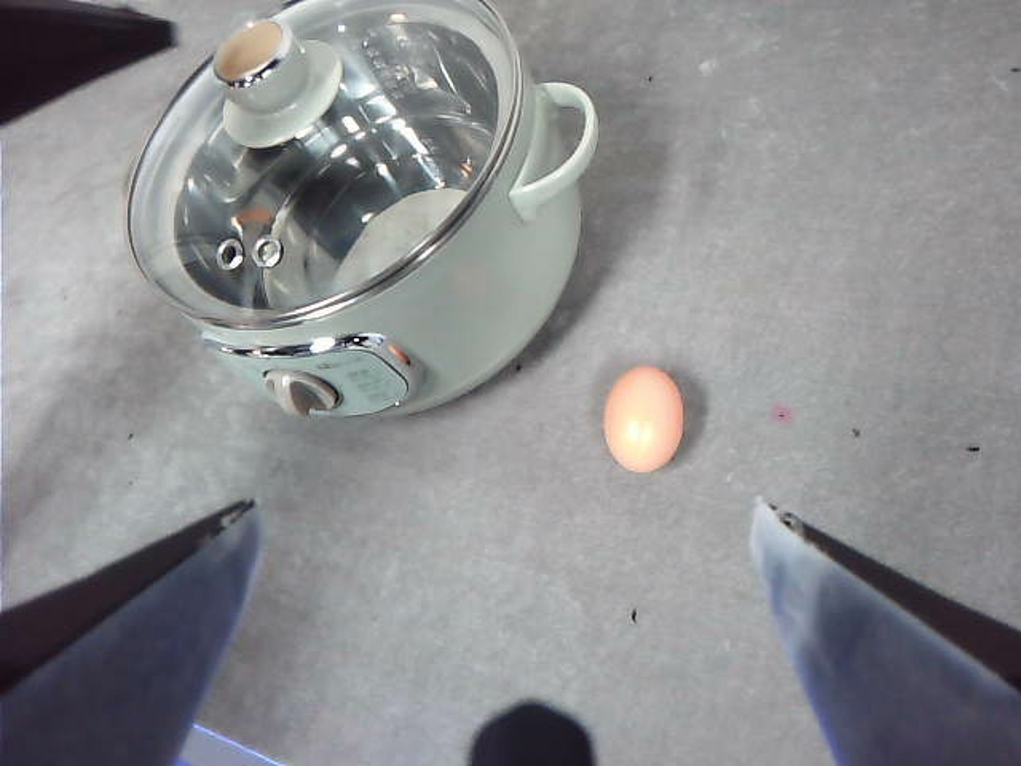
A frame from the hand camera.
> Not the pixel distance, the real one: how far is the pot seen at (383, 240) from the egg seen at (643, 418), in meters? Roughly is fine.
~0.23 meters
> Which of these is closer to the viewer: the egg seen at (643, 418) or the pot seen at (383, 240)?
the egg
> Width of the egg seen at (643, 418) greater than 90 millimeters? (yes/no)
no
